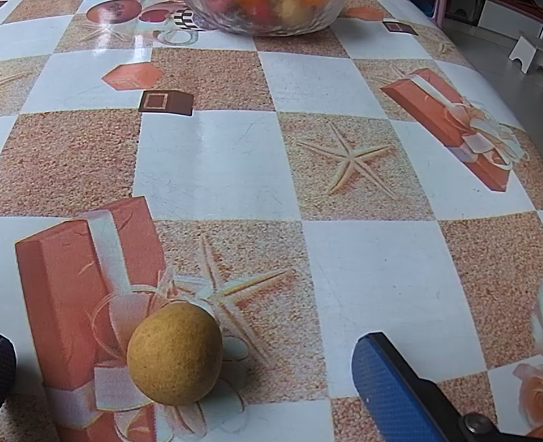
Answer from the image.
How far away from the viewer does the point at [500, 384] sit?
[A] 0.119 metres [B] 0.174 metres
A

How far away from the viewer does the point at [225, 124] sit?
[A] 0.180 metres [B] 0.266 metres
A

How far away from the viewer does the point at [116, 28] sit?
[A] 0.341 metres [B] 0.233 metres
B

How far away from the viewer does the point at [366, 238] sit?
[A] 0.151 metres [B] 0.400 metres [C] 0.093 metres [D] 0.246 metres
A

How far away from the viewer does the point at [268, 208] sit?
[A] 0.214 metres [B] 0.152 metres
B

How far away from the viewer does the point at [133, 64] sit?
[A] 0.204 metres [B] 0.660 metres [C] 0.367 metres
A

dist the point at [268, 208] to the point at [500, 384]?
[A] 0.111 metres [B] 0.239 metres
A

